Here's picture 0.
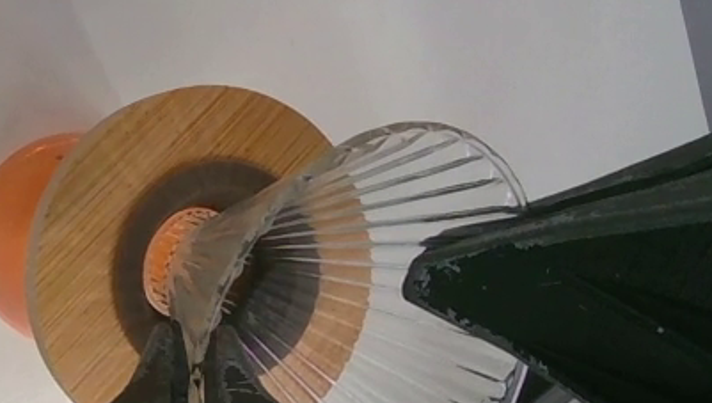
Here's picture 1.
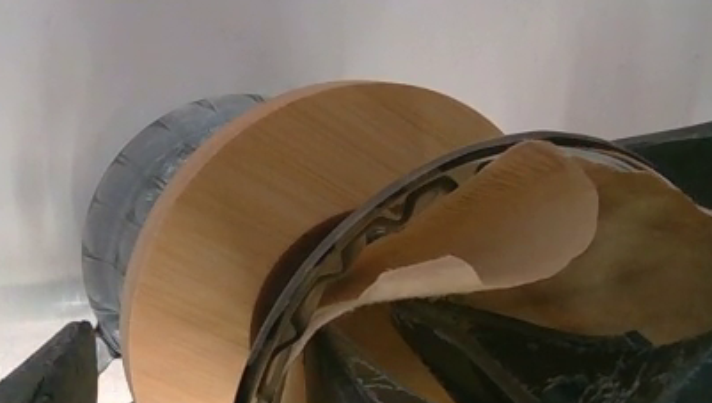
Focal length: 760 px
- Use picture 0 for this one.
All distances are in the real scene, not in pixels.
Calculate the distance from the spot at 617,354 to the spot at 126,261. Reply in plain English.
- About 11 centimetres.
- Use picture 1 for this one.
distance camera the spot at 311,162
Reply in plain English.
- Estimated at 18 centimetres.
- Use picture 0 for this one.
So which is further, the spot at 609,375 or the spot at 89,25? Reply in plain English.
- Probably the spot at 89,25.
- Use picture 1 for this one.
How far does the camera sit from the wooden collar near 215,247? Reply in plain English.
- About 17 centimetres.
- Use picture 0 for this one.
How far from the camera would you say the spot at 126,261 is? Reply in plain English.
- I'd estimate 18 centimetres.
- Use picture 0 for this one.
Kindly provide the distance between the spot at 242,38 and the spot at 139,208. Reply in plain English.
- About 19 centimetres.
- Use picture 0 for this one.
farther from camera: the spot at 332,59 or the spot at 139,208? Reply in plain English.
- That's the spot at 332,59.
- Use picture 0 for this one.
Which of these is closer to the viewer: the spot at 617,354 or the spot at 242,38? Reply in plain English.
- That would be the spot at 617,354.
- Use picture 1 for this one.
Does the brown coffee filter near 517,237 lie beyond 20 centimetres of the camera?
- Nope.
